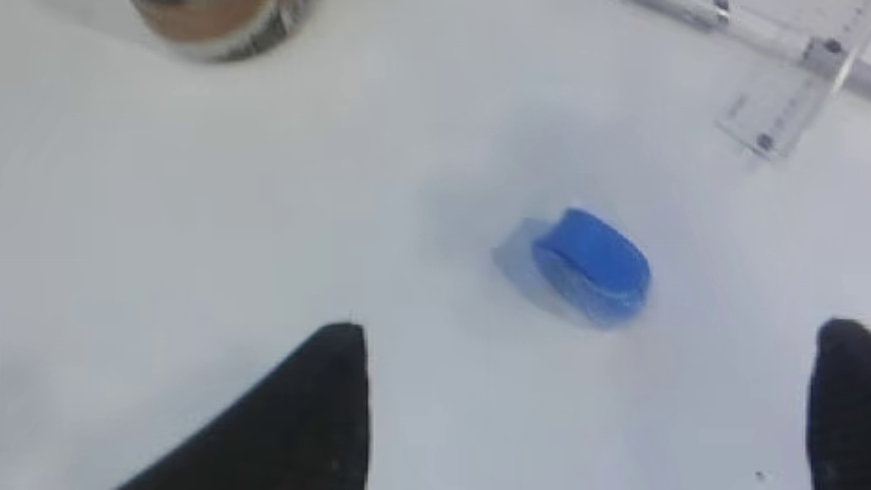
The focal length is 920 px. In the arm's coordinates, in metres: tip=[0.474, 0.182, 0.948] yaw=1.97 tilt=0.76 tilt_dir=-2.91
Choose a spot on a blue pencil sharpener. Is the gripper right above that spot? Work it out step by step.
Blue pencil sharpener: at (592, 265)
Going straight down, the gripper lands at: (490, 458)
Gap right in the image ≈ 0.025 m
Gap up in the image ≈ 0.052 m
Image right, in the arm's axes = (cos(yaw), sin(yaw)) = (cos(1.97), sin(1.97)) = (-0.389, 0.921)
Image up, in the arm's axes = (-sin(yaw), cos(yaw)) = (-0.921, -0.389)
Move = gap right * image right + gap up * image up = 0.025 * (-0.389, 0.921) + 0.052 * (-0.921, -0.389) = (-0.058, 0.003) m
Goal = tip + move = (0.474, 0.182) + (-0.058, 0.003) = (0.416, 0.185) m
Length of the move = sqrt((-0.058)^2 + 0.003^2) = 0.058 m
Lined up (within 0.02 m)? 0.058 >= 0.02, so no
